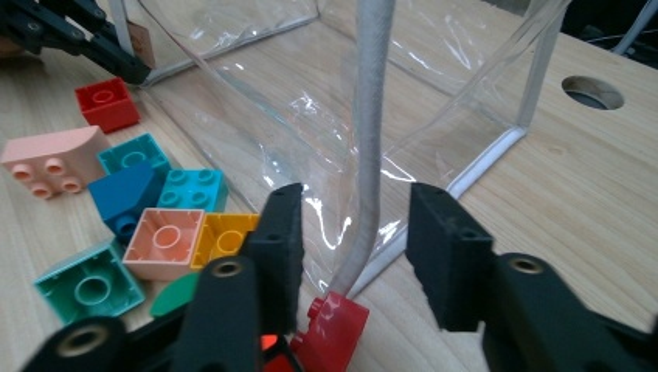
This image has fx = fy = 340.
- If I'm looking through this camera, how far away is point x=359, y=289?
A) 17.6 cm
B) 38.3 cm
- A
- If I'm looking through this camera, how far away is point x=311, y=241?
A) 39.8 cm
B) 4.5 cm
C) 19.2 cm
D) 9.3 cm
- C
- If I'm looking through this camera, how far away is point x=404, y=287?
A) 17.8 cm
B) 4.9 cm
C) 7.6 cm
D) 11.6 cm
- A
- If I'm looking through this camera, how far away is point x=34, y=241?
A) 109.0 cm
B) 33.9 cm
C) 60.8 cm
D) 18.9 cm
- D
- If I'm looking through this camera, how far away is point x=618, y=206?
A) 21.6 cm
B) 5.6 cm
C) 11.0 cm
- A
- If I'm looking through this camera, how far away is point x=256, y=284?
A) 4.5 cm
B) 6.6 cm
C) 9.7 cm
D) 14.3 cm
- B
